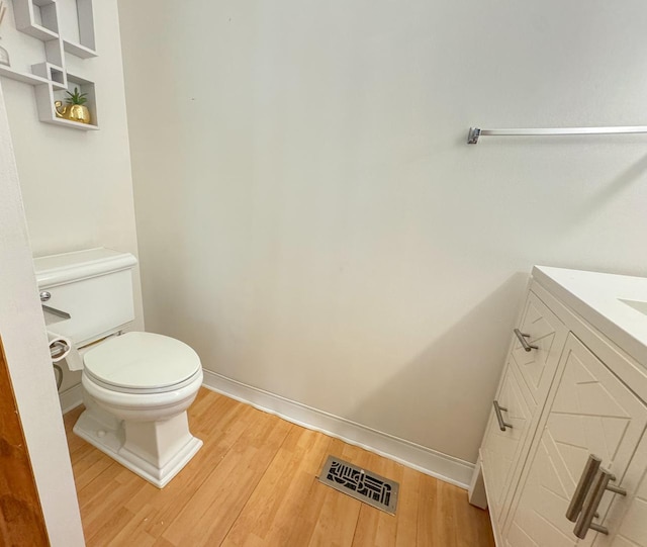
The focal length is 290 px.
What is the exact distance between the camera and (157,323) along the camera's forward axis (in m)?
1.77

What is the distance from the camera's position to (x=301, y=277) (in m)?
1.32

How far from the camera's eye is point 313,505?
1.12 meters

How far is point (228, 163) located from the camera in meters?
1.34

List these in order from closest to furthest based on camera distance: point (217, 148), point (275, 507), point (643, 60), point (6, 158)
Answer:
point (6, 158)
point (643, 60)
point (275, 507)
point (217, 148)

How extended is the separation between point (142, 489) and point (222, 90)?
1688mm

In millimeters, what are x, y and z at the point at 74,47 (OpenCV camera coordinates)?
(-1041, -946, 1201)

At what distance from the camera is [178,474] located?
1.20m

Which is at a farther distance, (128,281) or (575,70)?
(128,281)

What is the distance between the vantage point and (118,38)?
1.42 meters

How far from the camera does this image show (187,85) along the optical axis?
1.34 m

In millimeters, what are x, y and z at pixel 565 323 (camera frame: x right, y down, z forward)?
(573, 117, 680)

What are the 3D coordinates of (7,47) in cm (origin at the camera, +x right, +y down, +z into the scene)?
(-116, -83, 106)

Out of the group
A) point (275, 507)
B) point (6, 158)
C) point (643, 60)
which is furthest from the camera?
point (275, 507)

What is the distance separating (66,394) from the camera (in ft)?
4.74

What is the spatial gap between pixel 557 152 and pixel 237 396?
180 cm

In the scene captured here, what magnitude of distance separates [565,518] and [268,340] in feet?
3.93

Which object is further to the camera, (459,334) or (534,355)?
(459,334)

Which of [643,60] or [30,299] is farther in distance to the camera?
[643,60]

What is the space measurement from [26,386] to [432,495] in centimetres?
140

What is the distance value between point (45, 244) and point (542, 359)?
1927 mm

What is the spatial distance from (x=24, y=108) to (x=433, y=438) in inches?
85.3

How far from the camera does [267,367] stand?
152 centimetres
